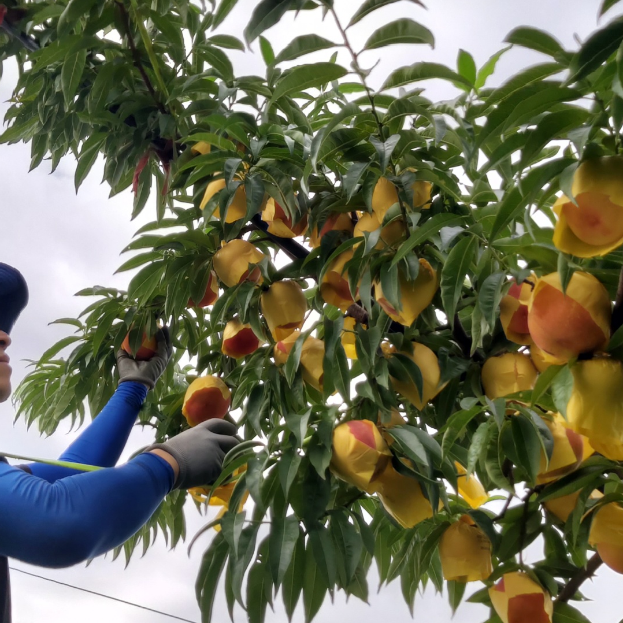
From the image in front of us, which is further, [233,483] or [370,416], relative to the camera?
[233,483]

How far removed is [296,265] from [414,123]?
25 cm

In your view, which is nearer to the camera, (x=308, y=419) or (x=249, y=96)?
(x=308, y=419)

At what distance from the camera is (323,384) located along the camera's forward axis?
878 mm

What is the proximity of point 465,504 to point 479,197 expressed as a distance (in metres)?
0.42

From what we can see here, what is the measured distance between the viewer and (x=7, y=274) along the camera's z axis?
1.15 meters

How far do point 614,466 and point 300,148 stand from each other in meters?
0.54

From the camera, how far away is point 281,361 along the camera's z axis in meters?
0.99

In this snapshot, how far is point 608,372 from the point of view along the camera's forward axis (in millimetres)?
589

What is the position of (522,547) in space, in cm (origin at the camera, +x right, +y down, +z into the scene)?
(25, 29, 85)

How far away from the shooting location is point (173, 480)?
3.05 feet

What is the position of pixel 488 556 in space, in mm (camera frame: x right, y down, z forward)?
(210, 293, 840)

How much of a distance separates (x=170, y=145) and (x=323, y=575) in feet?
2.42

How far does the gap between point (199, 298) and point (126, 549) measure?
0.67 meters

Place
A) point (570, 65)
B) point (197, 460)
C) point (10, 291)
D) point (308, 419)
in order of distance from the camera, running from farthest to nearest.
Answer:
point (10, 291), point (197, 460), point (308, 419), point (570, 65)

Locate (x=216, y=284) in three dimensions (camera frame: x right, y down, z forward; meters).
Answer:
(-0.16, -0.04, 1.14)

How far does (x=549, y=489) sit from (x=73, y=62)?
0.89 meters

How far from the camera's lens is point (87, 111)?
1.14 metres

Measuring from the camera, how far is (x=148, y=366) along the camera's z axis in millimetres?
1280

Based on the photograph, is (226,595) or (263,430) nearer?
(226,595)

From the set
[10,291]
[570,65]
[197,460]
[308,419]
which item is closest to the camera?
[570,65]

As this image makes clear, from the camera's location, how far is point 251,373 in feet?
3.65

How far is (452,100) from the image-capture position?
0.90 meters
